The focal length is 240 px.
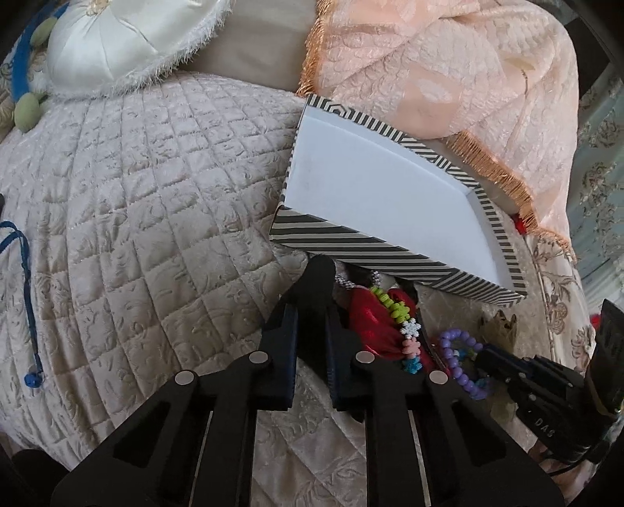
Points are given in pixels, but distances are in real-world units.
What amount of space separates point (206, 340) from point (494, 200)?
663 mm

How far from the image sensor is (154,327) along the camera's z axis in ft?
0.39

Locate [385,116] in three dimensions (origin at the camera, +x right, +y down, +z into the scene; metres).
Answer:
(0.129, -0.234, 0.340)

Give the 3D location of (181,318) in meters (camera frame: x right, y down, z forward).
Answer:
(-0.076, 0.038, 0.126)

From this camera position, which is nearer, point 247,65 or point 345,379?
point 345,379

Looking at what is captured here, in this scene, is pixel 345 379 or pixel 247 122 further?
pixel 247 122

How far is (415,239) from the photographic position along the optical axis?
0.767 ft

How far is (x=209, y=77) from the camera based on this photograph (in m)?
0.32

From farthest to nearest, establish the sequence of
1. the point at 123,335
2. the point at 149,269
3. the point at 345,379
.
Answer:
the point at 149,269
the point at 123,335
the point at 345,379

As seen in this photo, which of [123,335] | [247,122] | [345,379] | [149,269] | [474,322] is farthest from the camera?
[247,122]

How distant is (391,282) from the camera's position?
7.75 inches

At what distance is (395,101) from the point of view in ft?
1.04

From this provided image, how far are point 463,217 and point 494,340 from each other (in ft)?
0.67

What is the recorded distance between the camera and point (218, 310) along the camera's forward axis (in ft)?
0.45

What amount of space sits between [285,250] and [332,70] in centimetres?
30.8

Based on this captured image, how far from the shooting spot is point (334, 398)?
0.07 m

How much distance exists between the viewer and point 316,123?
0.929ft

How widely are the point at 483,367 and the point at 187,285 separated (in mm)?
241

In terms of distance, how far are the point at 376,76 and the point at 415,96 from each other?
2.83 inches

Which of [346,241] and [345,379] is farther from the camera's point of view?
[346,241]

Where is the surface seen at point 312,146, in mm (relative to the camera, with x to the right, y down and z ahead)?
(5, -122, 250)

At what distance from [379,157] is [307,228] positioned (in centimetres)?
20.6

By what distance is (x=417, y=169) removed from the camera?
32.3 centimetres
